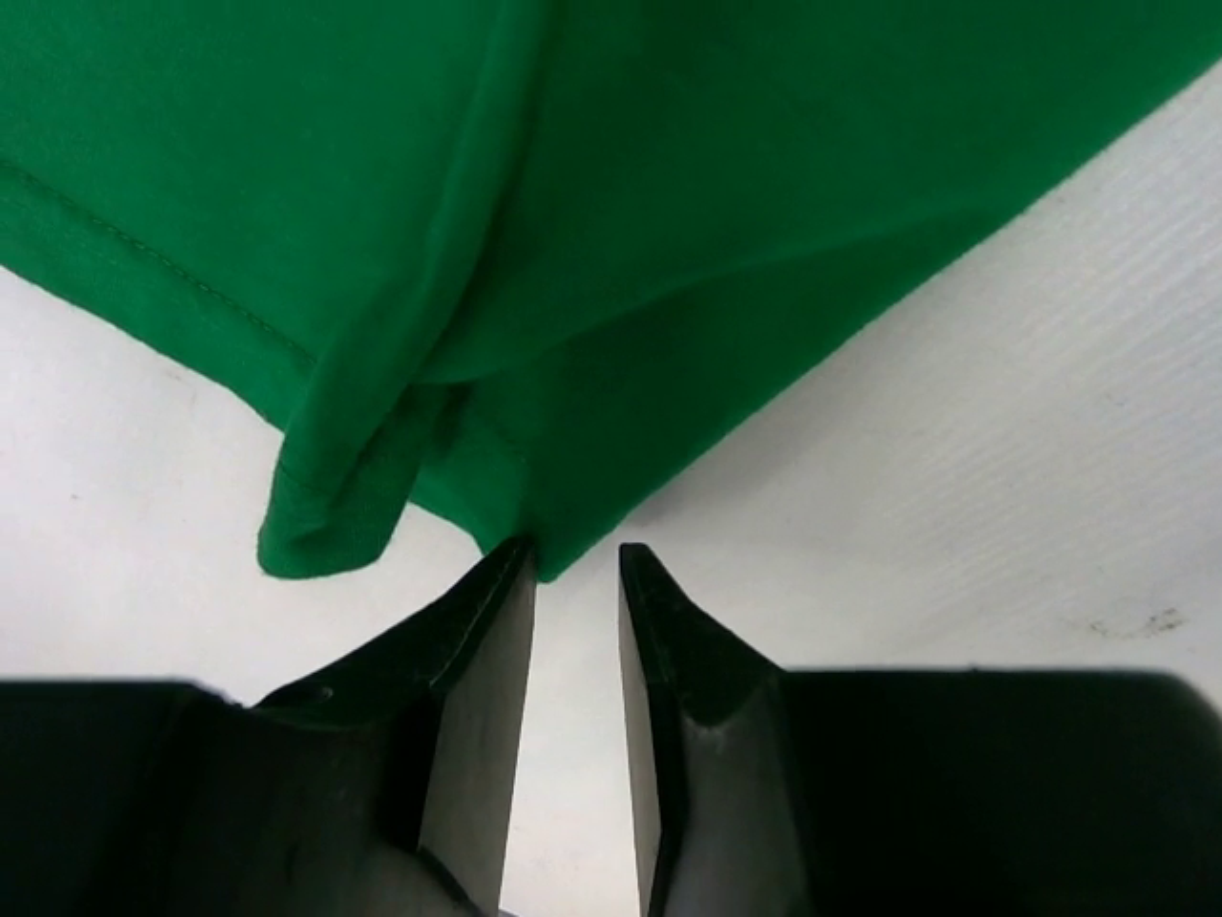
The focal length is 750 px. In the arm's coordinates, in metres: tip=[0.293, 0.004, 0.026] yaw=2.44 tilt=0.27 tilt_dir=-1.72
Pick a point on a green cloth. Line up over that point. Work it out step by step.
Green cloth: pixel (503, 249)
Spot straight below the gripper: (579, 543)
Error right in the image: about -0.011 m
Error up in the image: about 0.060 m
Image right, in the arm's axes = (cos(yaw), sin(yaw)) = (cos(2.44), sin(2.44)) = (-0.764, 0.645)
Image up, in the arm's axes = (-sin(yaw), cos(yaw)) = (-0.645, -0.764)
Move = error right * image right + error up * image up = -0.011 * (-0.764, 0.645) + 0.060 * (-0.645, -0.764) = (-0.030, -0.053) m
Goal = tip + move = (0.293, 0.004) + (-0.030, -0.053) = (0.263, -0.049) m
Length of the move = sqrt((-0.030)^2 + (-0.053)^2) = 0.061 m
Lined up before the move (within 0.02 m)? 0.061 >= 0.02, so no
